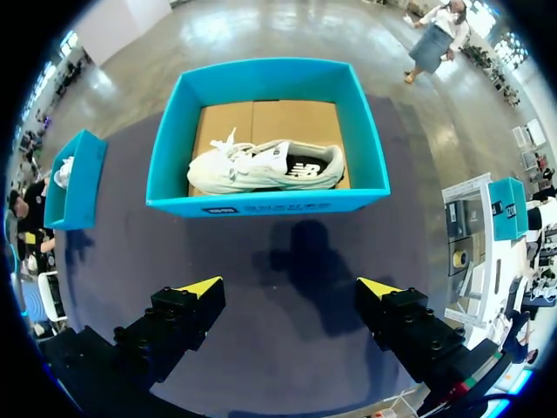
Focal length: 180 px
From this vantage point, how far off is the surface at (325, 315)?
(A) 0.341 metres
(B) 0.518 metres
(A)
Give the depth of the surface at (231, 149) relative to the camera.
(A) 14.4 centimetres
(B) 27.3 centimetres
(B)
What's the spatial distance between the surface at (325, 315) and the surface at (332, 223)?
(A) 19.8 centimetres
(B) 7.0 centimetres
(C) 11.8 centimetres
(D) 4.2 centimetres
(A)
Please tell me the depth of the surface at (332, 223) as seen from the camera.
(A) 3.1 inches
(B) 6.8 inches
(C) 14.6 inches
(C)
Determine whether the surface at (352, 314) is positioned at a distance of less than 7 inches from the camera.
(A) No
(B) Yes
(A)
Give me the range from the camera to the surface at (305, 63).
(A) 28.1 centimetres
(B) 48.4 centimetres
(A)
